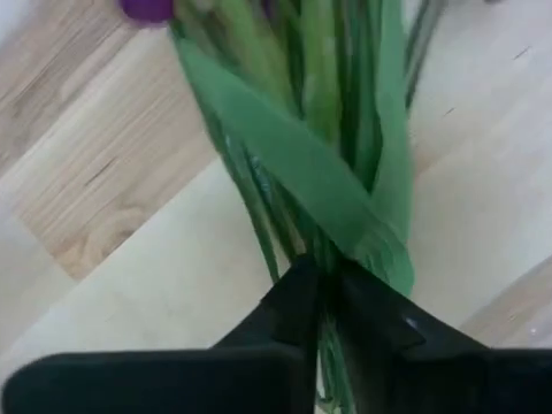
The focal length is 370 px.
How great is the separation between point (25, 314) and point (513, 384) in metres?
0.153

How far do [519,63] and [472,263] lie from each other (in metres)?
0.059

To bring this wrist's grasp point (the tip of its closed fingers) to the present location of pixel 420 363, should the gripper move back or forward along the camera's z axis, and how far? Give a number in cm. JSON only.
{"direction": "back", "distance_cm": 6.0}

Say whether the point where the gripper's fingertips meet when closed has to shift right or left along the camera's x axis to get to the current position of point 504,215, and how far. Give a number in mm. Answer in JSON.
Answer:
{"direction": "right", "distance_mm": 53}

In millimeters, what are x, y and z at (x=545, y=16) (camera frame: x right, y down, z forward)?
(73, -52, 97)

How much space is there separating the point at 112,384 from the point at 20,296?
0.125 m

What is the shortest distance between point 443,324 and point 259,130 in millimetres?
64

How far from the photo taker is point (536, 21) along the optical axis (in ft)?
0.321

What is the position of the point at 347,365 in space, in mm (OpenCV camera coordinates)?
(17, 37, 87)

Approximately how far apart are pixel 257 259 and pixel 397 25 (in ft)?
0.260

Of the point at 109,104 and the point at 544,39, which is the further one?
the point at 109,104

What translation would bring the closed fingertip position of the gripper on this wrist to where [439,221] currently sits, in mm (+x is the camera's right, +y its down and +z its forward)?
(34, -16, 1)

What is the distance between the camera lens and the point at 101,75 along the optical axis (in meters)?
0.118

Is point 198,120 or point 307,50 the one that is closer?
point 307,50

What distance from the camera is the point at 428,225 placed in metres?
0.110

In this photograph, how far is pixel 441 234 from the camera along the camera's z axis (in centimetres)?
11.0

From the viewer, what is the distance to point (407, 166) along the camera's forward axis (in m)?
0.106

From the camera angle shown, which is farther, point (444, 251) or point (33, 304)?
point (33, 304)

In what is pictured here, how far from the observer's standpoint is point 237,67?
0.322ft

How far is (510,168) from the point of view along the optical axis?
0.105 meters

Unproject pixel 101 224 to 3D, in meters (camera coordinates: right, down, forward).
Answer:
(-0.058, 0.006, 0.126)

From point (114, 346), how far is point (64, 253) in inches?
1.44

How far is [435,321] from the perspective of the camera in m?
0.066

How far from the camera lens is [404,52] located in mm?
102

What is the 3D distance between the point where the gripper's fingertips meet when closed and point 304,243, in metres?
0.014
